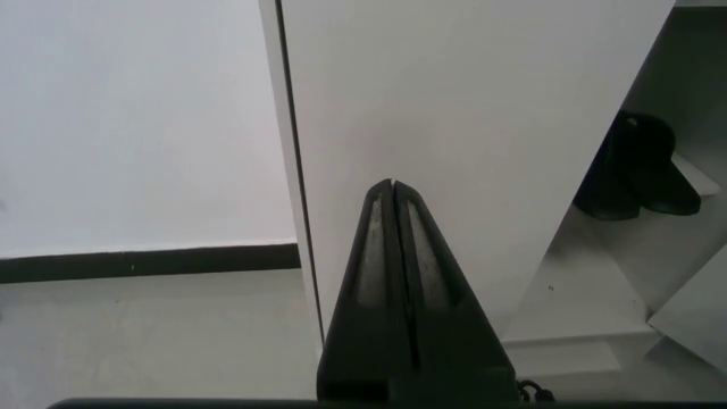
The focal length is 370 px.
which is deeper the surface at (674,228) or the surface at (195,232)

The surface at (195,232)

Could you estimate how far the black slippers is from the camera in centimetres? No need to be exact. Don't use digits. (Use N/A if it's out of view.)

Forty-four centimetres

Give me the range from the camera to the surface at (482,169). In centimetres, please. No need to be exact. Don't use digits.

Thirty-one centimetres

